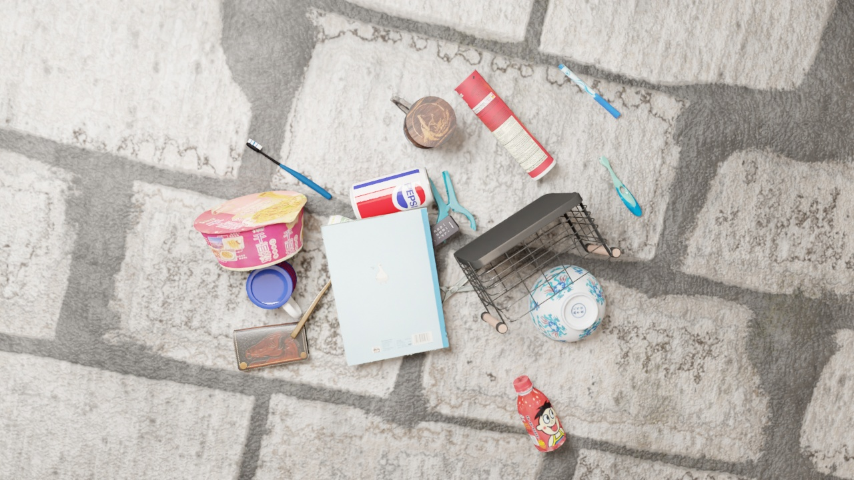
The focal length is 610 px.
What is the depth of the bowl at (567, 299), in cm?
109.8
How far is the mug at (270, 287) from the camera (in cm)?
103.5
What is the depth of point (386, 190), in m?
1.00
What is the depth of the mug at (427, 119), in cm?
101.6
